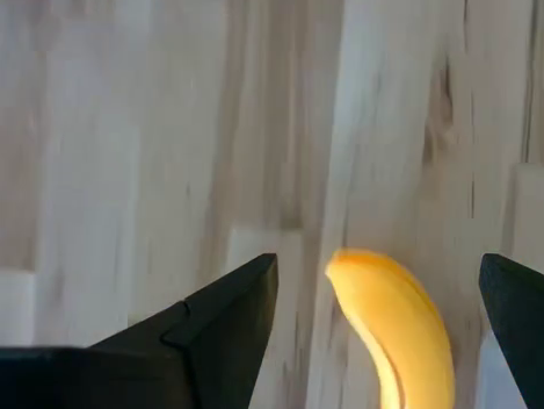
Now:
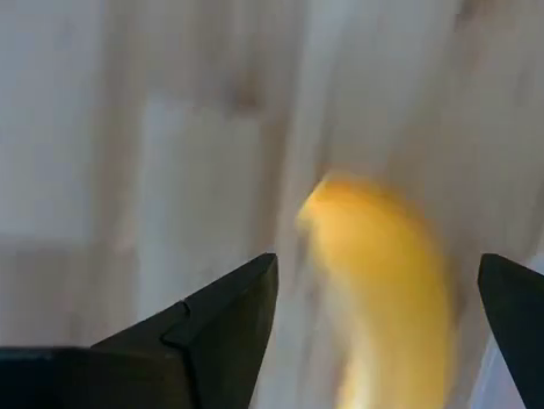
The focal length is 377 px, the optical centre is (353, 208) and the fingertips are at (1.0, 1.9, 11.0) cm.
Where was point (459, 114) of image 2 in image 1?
[432, 218]
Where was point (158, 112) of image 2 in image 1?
[238, 232]
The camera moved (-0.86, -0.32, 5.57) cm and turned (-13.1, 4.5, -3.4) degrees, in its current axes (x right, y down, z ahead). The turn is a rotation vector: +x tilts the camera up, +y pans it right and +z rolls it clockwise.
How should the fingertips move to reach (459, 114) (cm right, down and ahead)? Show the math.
Same point in image 1: (432, 218)
Lens distortion: small
Corrected for the turn = (432, 218) rotated by (13.1, -4.5, 3.4) degrees = (404, 135)
Parallax in x = 404 - 459 = -55 px
Pixels from centre = 404 - 353 = 51 px
Depth = (focal length · move right - pixels from centre · move ahead) / parallax = (377 · (-0.86) - 51 · 5.57) / (-55) = (-324.22 - 284.07) / (-55) = -608.29 / (-55) = 11.1 cm
Right of the camera = (x - centre x) · depth / focal length = (459 - 353) · 11.1 / 377 = 3.1 cm
Down from the camera = (y - centre y) · depth / focal length = (114 - 208) · 11.1 / 377 = -2.8 cm
From the fingertips = (right, down, depth) - fingertips = (3.1, -2.8, 11.1) - (1.0, 1.9, 11.0) = (2.1, -4.7, 0.1) cm
Would closing now pinch that exact spot? no
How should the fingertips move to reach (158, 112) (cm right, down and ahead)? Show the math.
Same point in image 1: (238, 232)
Lens distortion: small
Corrected for the turn = (238, 232) rotated by (13.1, -4.5, 3.4) degrees = (204, 137)
Parallax in x = 204 - 158 = 46 px
Pixels from centre = 204 - 353 = -149 px
Depth = (focal length · move right - pixels from centre · move ahead) / parallax = (377 · (-0.86) - (-149) · 5.57) / 46 = (-324.22 - (-829.93)) / 46 = 505.71 / 46 = 11.0 cm
Right of the camera = (x - centre x) · depth / focal length = (158 - 353) · 11.0 / 377 = -5.7 cm
Down from the camera = (y - centre y) · depth / focal length = (112 - 208) · 11.0 / 377 = -2.8 cm
From the fingertips = (right, down, depth) - fingertips = (-5.7, -2.8, 11.0) - (1.0, 1.9, 11.0) = (-6.7, -4.7, 0.0) cm
Would closing now pinch that exact spot? no
